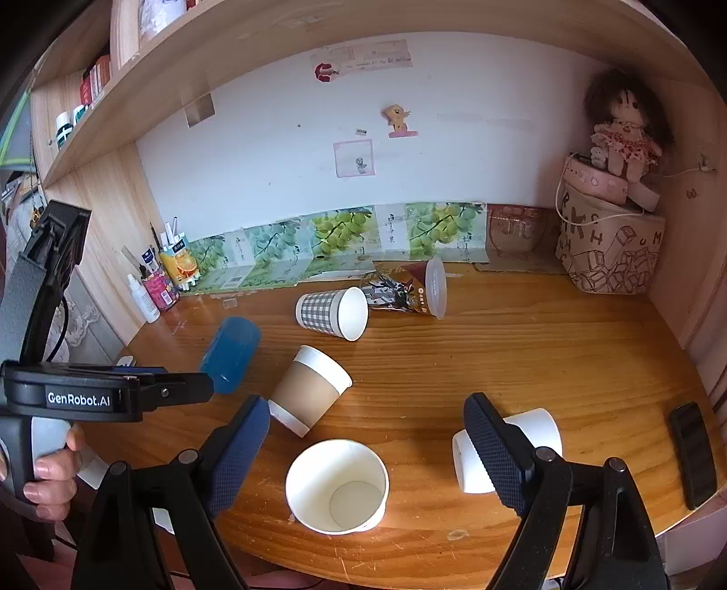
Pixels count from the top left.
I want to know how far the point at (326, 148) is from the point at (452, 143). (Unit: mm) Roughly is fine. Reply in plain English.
The real-world distance between the point at (326, 148) and the point at (452, 143) is approximately 223 millimeters.

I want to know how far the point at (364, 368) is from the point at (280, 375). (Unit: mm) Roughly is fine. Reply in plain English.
The real-world distance between the point at (364, 368) and the point at (280, 375) is approximately 114 millimeters.

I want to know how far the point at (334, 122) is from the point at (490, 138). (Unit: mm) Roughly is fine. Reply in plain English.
The real-world distance between the point at (334, 122) and the point at (490, 138) is approximately 273 millimeters.

